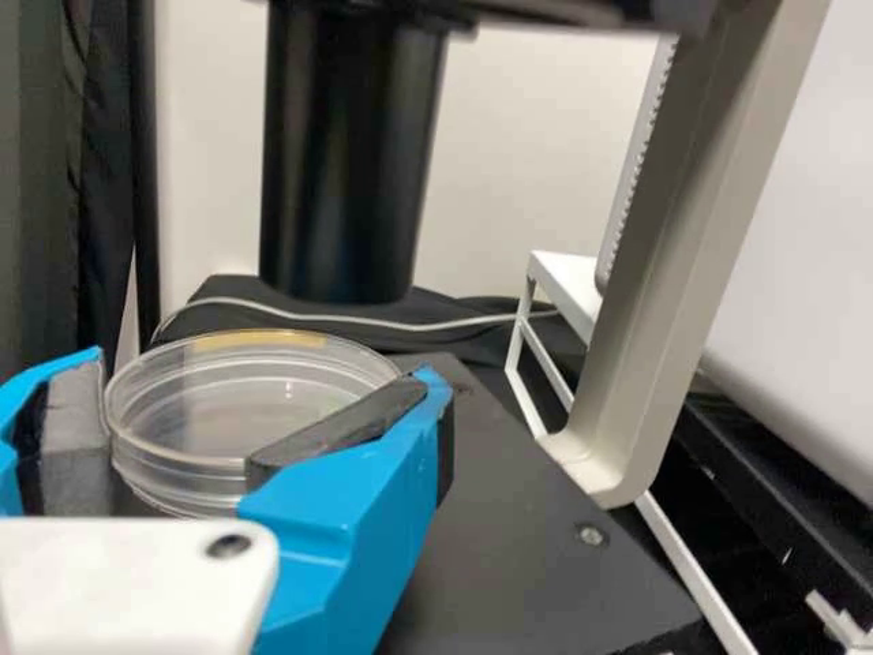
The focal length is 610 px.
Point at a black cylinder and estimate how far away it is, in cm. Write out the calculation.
Location: (352, 164)
Endpoints: (264, 146), (428, 163)
Span in pixels = sqrt((428 - 264)**2 + (163 - 146)**2) = 165 px
Real span ~ 4.1 cm
Depth = focal length * real span / span in pixels = 610 * 4.1 / 165 = 15.2 cm
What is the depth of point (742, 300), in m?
0.32
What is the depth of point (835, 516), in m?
0.27
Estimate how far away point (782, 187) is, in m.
0.30
